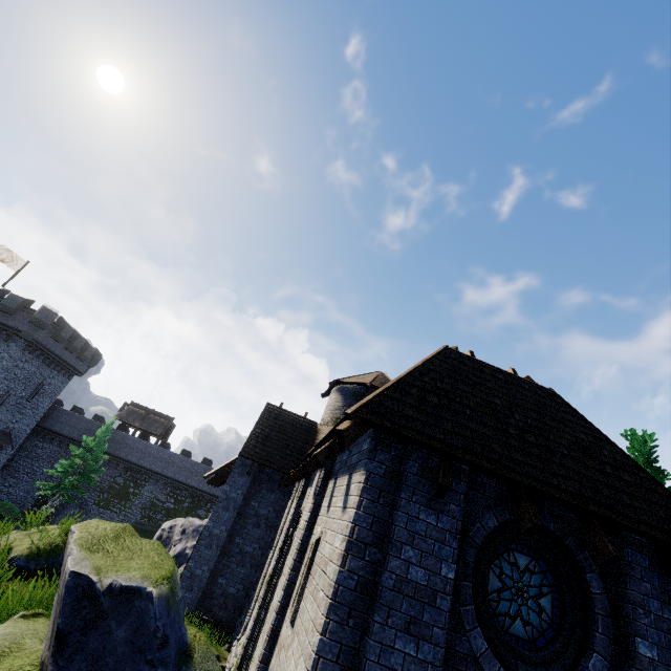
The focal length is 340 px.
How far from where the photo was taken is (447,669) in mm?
4414

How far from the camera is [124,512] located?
1471 inches

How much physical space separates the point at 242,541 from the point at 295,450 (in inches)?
172

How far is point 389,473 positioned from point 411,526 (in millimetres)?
775

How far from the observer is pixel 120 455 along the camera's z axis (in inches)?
1545

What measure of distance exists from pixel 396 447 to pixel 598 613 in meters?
3.81

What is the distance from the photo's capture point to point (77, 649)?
12.1ft

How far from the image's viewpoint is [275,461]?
51.9 ft

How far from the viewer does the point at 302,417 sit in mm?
18812

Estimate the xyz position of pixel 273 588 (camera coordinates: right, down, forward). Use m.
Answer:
(-1.71, 6.96, 9.22)

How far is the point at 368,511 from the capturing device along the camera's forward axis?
4.96 metres

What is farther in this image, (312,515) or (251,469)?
(251,469)

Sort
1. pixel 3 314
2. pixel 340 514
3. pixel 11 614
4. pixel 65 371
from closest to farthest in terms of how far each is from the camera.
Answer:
1. pixel 340 514
2. pixel 11 614
3. pixel 3 314
4. pixel 65 371

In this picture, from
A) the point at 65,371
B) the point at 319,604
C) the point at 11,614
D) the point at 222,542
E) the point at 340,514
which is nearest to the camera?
the point at 319,604

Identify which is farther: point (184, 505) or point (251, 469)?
point (184, 505)

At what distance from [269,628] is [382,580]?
3700mm

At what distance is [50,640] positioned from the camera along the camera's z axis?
169 inches

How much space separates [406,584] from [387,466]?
1.51 metres

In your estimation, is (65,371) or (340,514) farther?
(65,371)

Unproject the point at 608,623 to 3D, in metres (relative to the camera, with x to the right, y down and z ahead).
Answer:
(4.08, 4.30, 5.01)

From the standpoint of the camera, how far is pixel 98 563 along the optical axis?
14.1 feet

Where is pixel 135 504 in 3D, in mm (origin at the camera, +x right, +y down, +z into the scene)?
(-22566, 19131, 37906)

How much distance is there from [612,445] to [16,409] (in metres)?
44.7
